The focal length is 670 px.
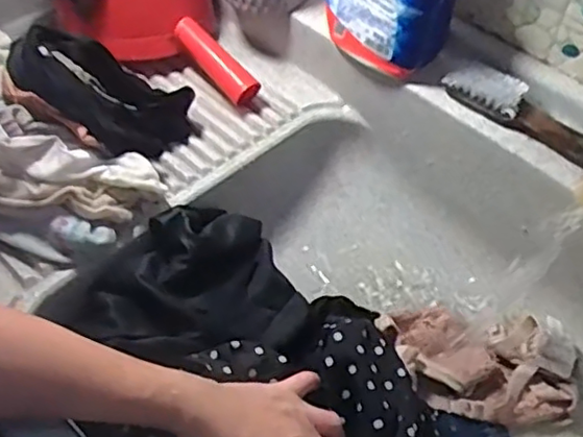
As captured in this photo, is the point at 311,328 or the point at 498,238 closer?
the point at 311,328

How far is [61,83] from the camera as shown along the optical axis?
0.59m

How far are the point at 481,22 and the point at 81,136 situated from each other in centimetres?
40.8

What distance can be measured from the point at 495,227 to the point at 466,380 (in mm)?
161

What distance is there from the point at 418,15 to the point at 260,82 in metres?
0.19

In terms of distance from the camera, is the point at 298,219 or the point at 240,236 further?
the point at 298,219

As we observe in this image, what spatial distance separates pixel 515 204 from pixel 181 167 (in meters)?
0.34

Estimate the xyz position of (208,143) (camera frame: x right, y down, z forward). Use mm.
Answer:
(-88, -79, 704)

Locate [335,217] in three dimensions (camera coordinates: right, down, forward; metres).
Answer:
(0.051, -0.001, 0.781)

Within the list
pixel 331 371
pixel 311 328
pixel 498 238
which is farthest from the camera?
pixel 498 238

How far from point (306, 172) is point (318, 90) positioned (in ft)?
0.31

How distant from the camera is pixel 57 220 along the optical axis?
0.58 metres

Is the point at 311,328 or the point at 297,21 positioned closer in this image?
the point at 311,328

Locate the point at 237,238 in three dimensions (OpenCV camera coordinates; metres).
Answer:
(-0.052, 0.019, 0.647)

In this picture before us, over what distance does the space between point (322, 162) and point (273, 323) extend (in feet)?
0.73

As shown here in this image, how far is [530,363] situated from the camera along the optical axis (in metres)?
0.67

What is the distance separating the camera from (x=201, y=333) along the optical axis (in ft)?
1.90

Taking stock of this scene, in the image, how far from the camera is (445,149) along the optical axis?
0.70 meters

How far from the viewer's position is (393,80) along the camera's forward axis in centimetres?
68.3

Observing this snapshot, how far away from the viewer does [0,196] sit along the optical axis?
1.868 feet

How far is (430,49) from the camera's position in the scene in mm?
650

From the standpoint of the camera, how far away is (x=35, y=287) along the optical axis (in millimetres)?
578

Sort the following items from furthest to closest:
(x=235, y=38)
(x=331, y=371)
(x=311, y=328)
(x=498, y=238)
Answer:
(x=235, y=38) → (x=498, y=238) → (x=311, y=328) → (x=331, y=371)
